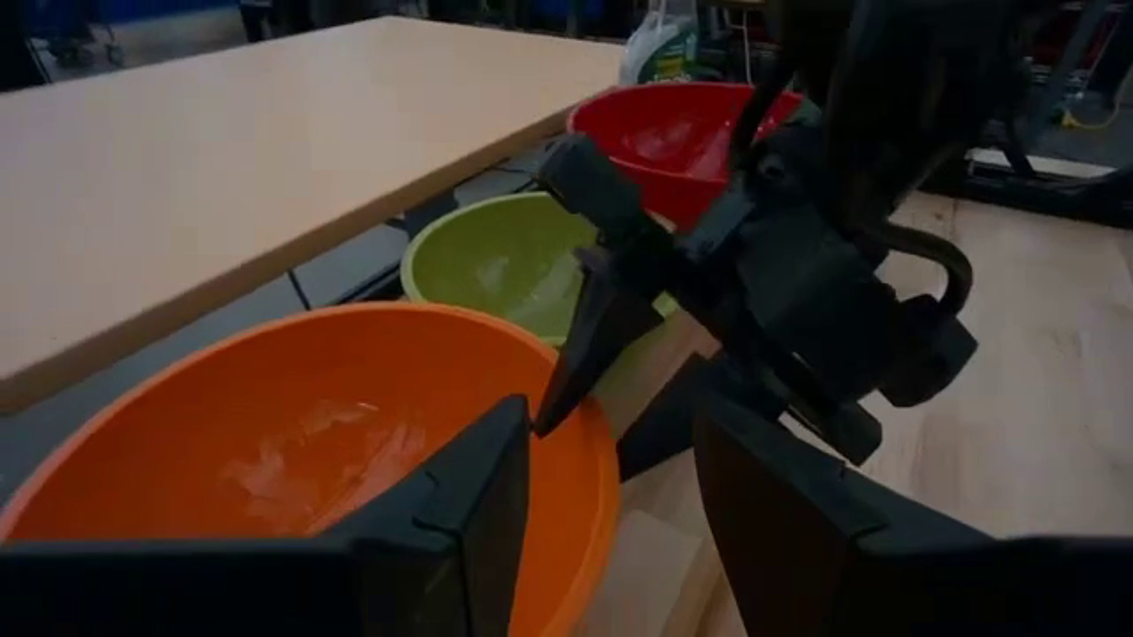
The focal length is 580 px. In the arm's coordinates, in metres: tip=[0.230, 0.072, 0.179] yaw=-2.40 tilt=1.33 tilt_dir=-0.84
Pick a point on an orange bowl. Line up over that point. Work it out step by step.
Orange bowl: pixel (303, 441)
Going straight down, the gripper lands: below the image
Offset right in the image ≈ -0.146 m
Offset up in the image ≈ 0.130 m
Image right, in the arm's axes = (cos(yaw), sin(yaw)) = (cos(-2.40), sin(-2.40)) = (-0.737, -0.675)
Image up, in the arm's axes = (-sin(yaw), cos(yaw)) = (0.675, -0.737)
Move = offset right × image right + offset up × image up = -0.146 × (-0.737, -0.675) + 0.130 × (0.675, -0.737) = (0.195, 0.003) m
Goal = tip + move = (0.230, 0.072) + (0.195, 0.003) = (0.425, 0.075) m
Distance to move = √(0.195² + 0.003²) = 0.195 m
Lined up before the move (within 0.02 m)? 0.195 ≥ 0.02, so no
